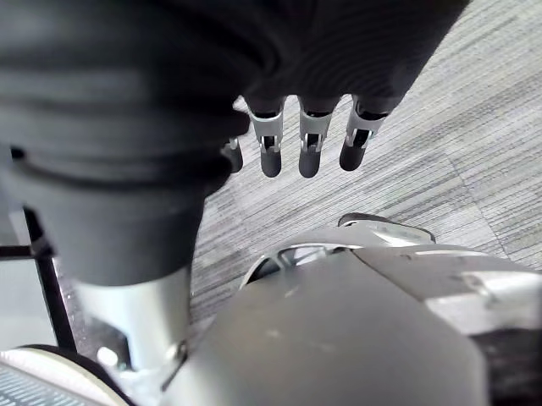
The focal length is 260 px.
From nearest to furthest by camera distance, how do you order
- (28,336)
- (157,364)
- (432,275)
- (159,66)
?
(159,66) → (157,364) → (432,275) → (28,336)

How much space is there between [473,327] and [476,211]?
56.0cm

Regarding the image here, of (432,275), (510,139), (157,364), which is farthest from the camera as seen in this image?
(510,139)

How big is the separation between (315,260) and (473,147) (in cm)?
56.9

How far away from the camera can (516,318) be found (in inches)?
2.85

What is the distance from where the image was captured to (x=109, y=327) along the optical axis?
0.06m

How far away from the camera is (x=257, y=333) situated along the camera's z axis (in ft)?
0.29

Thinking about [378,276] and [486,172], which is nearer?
[378,276]

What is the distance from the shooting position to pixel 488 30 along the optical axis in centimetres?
51.7

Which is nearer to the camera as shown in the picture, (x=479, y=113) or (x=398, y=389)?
(x=398, y=389)

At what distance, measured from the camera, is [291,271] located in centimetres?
12.6

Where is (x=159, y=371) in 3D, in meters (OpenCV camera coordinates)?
(-0.030, 0.045, 0.072)

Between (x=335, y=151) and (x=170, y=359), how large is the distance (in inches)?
23.40

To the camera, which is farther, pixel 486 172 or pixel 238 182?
pixel 238 182

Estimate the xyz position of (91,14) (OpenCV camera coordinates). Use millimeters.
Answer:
(-26, -30, 38)

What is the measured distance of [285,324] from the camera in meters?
0.09

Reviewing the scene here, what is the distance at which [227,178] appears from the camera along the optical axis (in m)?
0.07

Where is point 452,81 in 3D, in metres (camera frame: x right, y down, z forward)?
(0.392, -0.275, 0.533)

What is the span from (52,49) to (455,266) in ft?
0.43

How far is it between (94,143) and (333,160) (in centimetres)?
59.8

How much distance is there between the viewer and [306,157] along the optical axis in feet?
0.64

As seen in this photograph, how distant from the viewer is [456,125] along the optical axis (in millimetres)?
525

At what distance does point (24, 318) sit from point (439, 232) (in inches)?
45.90
